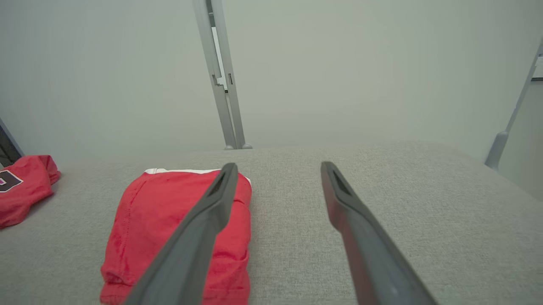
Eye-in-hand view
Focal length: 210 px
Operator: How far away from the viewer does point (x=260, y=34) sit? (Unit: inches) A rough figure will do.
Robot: 25in or so.
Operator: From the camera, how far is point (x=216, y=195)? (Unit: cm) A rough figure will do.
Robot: About 8cm.
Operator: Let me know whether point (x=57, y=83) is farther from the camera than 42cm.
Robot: Yes
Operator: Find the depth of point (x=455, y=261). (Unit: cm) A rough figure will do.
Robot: 21cm, roughly.
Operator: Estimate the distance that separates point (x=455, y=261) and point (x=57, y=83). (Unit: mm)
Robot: They're about 1193mm apart.
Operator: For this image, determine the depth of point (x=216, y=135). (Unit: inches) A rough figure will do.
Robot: It's about 32in away.
